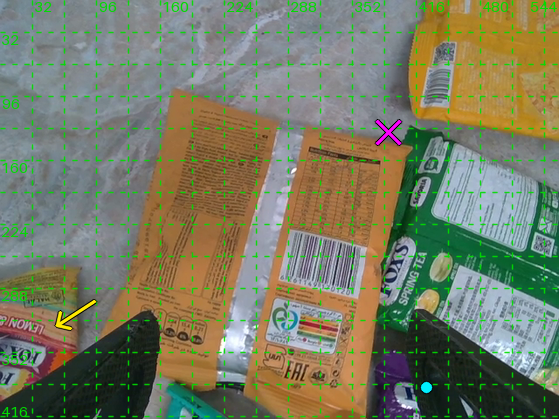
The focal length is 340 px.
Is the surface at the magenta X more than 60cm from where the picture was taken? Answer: no
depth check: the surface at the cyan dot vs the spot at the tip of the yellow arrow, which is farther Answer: spot at the tip of the yellow arrow
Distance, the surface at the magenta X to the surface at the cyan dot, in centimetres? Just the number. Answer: 19
